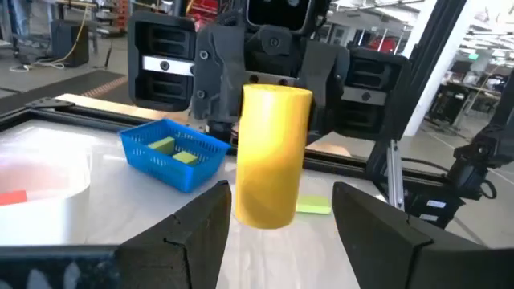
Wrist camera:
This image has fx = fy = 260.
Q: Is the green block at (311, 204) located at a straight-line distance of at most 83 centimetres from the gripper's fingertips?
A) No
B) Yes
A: B
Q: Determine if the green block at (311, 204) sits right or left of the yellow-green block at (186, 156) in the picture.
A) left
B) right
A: B
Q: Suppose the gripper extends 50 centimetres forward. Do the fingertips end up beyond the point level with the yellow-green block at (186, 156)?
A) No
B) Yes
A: B
